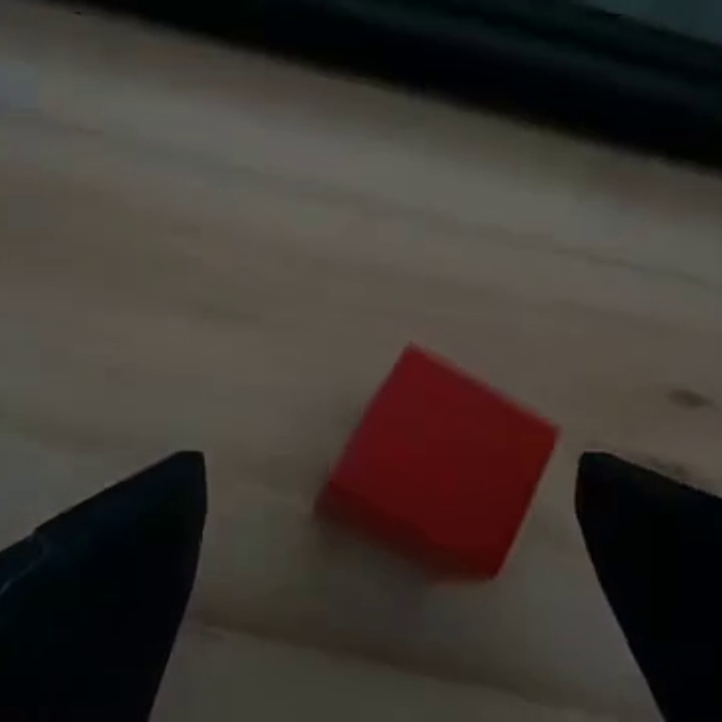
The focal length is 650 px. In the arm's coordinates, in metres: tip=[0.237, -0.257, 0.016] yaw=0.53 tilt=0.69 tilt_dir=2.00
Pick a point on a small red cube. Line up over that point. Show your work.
Small red cube: pixel (440, 466)
Where the gripper would land: (397, 474)
Gap right in the image ≈ 0.007 m
Gap up in the image ≈ 0.002 m
Image right, in the arm's axes = (cos(yaw), sin(yaw)) = (cos(0.53), sin(0.53)) = (0.863, 0.506)
Image up, in the arm's axes = (-sin(yaw), cos(yaw)) = (-0.506, 0.863)
Move = gap right × image right + gap up × image up = 0.007 × (0.863, 0.506) + 0.002 × (-0.506, 0.863) = (0.005, 0.005) m
Goal = tip + move = (0.237, -0.257) + (0.005, 0.005) = (0.242, -0.252) m
Distance to move = √(0.005² + 0.005²) = 0.007 m
Lined up before the move (within 0.02 m)? 0.007 < 0.02, so yes
